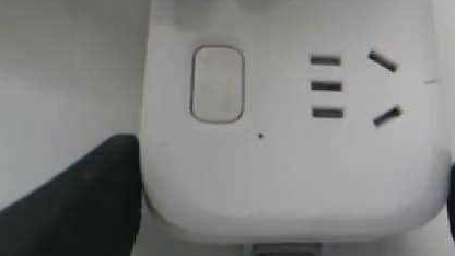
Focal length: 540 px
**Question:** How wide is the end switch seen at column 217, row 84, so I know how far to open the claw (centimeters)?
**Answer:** 1.1 centimeters

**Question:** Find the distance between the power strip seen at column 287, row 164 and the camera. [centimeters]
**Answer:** 11.2 centimeters

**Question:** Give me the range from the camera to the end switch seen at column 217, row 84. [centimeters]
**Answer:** 11.6 centimeters

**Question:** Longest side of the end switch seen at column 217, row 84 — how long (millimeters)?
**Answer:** 17 millimeters

